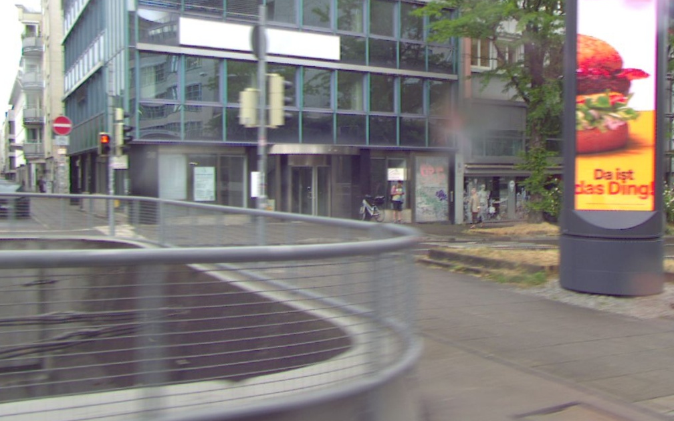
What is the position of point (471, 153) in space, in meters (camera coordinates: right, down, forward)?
(6.14, -2.52, 29.98)

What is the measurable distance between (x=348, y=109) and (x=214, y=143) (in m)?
5.67

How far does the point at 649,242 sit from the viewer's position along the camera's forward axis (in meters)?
9.07

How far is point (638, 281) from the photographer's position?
9009 millimetres

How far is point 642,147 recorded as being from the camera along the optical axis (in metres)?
9.07

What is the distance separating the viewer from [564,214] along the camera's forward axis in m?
9.41

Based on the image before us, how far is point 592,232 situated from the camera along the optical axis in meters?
9.10

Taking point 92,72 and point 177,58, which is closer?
point 177,58

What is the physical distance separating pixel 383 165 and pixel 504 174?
7.59 m

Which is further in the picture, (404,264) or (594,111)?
(594,111)

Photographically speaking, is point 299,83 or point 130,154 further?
point 299,83

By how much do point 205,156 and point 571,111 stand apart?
71.8ft

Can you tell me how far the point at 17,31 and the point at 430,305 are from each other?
5494 cm

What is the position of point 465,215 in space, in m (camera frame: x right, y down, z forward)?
(5.96, 0.21, 30.51)

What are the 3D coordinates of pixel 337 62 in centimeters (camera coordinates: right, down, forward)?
(3, -566, 2595)

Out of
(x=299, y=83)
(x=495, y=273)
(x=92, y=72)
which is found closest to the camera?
(x=495, y=273)

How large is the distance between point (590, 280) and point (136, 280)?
6168mm

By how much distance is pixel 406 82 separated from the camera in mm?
32262

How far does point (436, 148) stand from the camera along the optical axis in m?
29.3

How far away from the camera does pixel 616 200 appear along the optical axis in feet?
30.1

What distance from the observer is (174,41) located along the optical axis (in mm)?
22772

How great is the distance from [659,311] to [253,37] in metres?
7.37

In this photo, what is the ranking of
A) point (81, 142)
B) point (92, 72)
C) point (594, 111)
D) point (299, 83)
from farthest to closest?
1. point (81, 142)
2. point (92, 72)
3. point (299, 83)
4. point (594, 111)
